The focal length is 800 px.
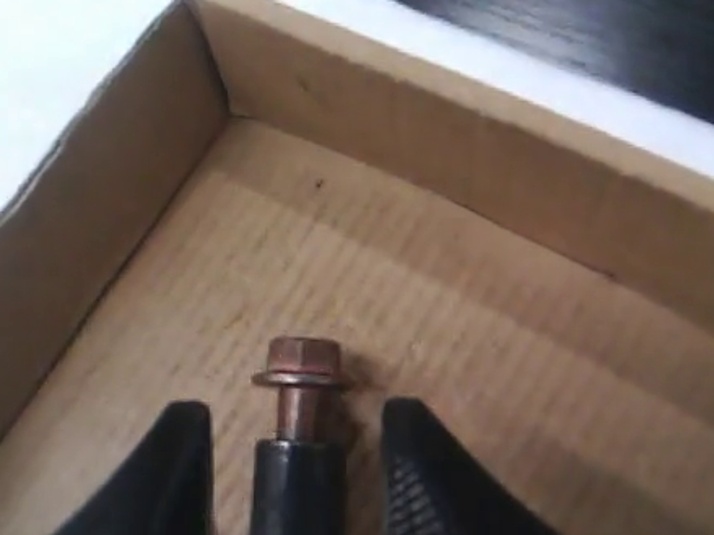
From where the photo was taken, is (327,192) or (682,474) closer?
(682,474)

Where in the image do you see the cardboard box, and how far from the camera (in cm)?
(539, 197), 15.8 cm

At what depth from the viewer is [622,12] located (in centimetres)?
19.9

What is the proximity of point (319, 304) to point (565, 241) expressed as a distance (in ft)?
0.18

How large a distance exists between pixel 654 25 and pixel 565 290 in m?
0.07

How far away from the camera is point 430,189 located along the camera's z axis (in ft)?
0.60

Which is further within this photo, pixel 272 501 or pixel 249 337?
pixel 249 337

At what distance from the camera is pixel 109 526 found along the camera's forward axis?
0.08 metres

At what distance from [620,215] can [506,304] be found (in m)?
0.04

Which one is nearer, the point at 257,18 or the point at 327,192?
the point at 257,18

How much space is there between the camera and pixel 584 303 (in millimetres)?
173

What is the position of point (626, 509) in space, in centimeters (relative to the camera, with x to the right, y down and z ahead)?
(5.1, 4.6, 16.0)

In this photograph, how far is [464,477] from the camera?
0.312 ft

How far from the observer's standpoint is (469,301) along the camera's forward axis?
17.7 centimetres

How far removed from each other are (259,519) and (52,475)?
5.3 centimetres

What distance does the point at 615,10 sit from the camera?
7.85 inches

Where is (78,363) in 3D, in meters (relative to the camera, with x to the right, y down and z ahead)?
(-0.065, 0.023, 0.184)

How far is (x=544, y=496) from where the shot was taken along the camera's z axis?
16.2 cm
